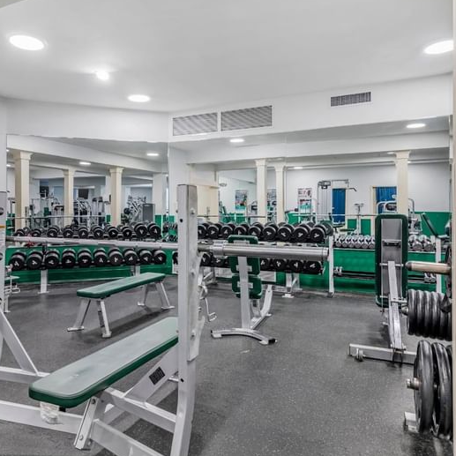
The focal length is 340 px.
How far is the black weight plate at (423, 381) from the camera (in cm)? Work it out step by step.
Edge pixels: (423, 340), (423, 432)
Real size ≈ 34.6 cm
Apparent size = 432 - 340 = 92 px
Distance = focal length × real size / apparent size = 340 × 34.6 / 92 = 127.9 cm
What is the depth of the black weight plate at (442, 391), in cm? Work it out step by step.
Edge pixels: (441, 343), (444, 437)
Real size ≈ 33.5 cm
Apparent size = √((444 - 441)² + (437 - 343)²) = 94 px
Distance = focal length × real size / apparent size = 340 × 33.5 / 94 = 121.2 cm
